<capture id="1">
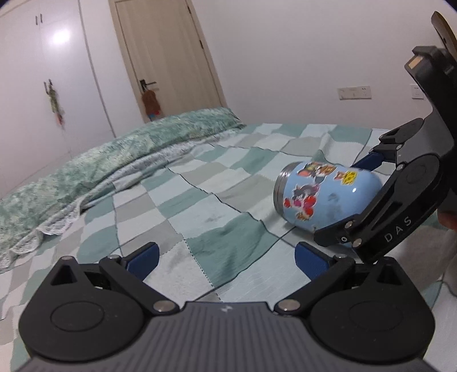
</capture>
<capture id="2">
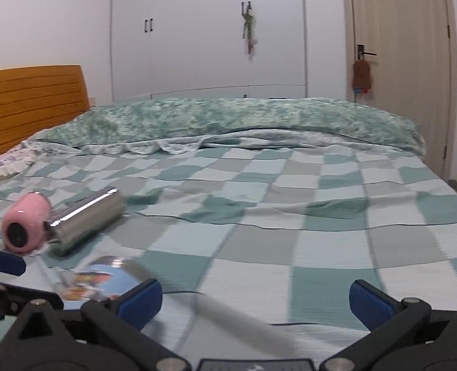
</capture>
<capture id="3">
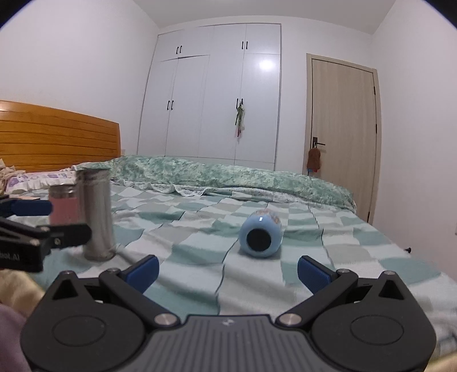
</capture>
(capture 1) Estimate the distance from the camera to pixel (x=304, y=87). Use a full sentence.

The z-distance from the camera to pixel (x=304, y=87) is 1.43 meters.

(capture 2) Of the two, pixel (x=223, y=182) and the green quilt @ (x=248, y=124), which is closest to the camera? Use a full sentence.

In the depth comparison of pixel (x=223, y=182) and the green quilt @ (x=248, y=124), the closer one is pixel (x=223, y=182).

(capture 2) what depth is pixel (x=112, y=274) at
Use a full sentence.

The camera's distance to pixel (x=112, y=274) comes out to 0.20 meters.

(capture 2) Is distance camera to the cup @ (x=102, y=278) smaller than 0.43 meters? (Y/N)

Y

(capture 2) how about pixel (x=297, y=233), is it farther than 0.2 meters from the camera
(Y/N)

Y

